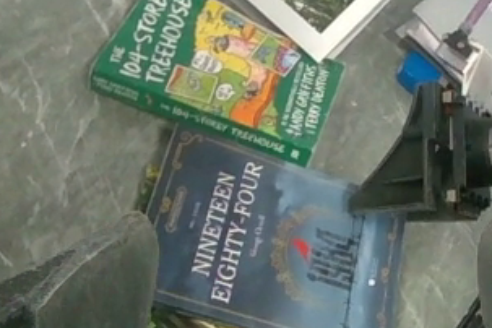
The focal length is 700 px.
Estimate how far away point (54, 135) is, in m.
0.562
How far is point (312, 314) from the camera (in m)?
0.542
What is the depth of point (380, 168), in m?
0.575
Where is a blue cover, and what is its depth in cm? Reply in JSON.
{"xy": [276, 267], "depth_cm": 54.9}
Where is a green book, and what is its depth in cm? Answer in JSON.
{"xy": [210, 72], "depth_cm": 61.7}
